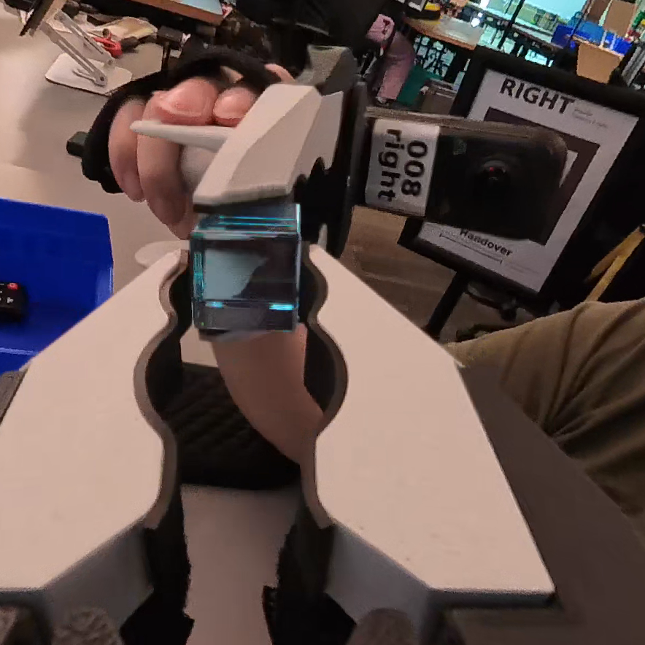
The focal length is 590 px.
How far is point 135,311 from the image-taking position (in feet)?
0.346

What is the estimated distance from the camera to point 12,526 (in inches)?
2.63

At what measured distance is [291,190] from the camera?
147 mm

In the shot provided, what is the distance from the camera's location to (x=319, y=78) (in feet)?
0.578

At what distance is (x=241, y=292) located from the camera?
131 millimetres

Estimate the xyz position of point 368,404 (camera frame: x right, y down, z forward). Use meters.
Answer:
(0.006, 0.012, 0.090)

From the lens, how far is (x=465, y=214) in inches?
10.23

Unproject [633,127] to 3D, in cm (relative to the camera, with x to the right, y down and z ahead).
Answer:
(38.2, -24.4, 78.0)

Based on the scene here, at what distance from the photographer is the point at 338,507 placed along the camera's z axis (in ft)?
0.243

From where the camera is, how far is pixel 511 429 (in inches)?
3.45

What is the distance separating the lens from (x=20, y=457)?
0.075 m
